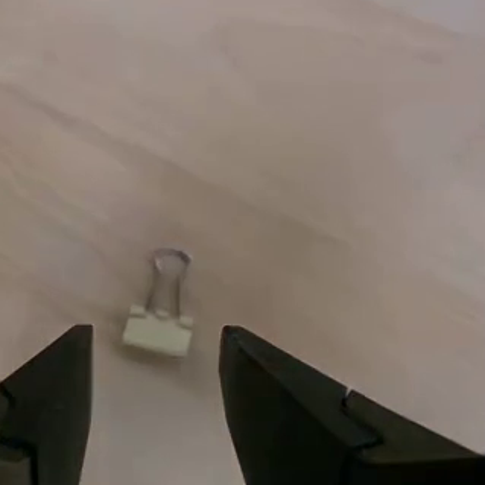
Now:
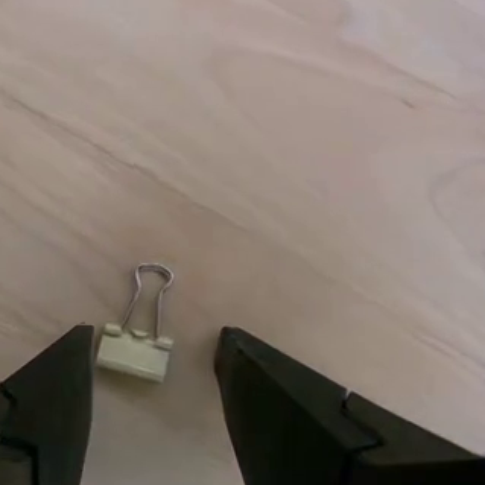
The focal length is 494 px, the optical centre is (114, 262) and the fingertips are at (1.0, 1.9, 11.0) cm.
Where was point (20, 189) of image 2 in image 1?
[44, 184]
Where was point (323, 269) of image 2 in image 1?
[343, 241]
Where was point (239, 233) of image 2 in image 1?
[256, 211]
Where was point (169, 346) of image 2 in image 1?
[191, 325]
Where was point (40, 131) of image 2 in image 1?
[57, 128]
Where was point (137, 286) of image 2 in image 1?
[158, 271]
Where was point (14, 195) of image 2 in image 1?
[39, 190]
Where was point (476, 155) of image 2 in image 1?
out of view
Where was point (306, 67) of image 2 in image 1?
[316, 33]
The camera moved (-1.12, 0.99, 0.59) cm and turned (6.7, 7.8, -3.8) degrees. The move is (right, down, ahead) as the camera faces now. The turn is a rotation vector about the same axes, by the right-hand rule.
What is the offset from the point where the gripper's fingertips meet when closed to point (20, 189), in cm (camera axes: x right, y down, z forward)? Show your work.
Same point in image 1: (44, 184)
Lens distortion: small
Corrected for the turn = (44, 184) rotated by (-6.7, -7.8, 3.8) degrees = (-22, 234)
Shift in y = 234 - 189 = 45 px
Pixels from centre = 234 - 262 = -28 px
Depth = (focal length × move down - pixels from centre × move ahead) / shift = (494 × 0.99 - (-28) × 0.59) / 45 = (489.06 - (-16.52)) / 45 = 505.58 / 45 = 11.2 cm
Right of the camera = (x - centre x) × depth / focal length = (20 - 114) × 11.2 / 494 = -2.1 cm
Down from the camera = (y - centre y) × depth / focal length = (189 - 262) × 11.2 / 494 = -1.7 cm
Offset = (right, down, depth) - fingertips = (-2.1, -1.7, 11.2) - (1.0, 1.9, 11.0) = (-3.1, -3.6, 0.2) cm
Would closing now pinch that exact spot? no
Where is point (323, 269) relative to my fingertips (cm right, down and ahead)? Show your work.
Same point in image 1: (343, 241)
Lens distortion: small
Corrected for the turn = (343, 241) rotated by (-6.7, -7.8, 3.8) degrees = (265, 311)
Shift in x = 265 - 323 = -58 px
Pixels from centre = 265 - 114 = 151 px
Depth = (focal length × move right - pixels from centre × move ahead) / shift = (494 × (-1.12) - 151 × 0.59) / (-58) = (-553.28 - 89.09) / (-58) = -642.37 / (-58) = 11.1 cm
Right of the camera = (x - centre x) × depth / focal length = (323 - 114) × 11.1 / 494 = 4.7 cm
Down from the camera = (y - centre y) × depth / focal length = (269 - 262) × 11.1 / 494 = 0.2 cm
Offset = (right, down, depth) - fingertips = (4.7, 0.2, 11.1) - (1.0, 1.9, 11.0) = (3.7, -1.7, 0.1) cm
Would closing now pinch that exact spot? maybe
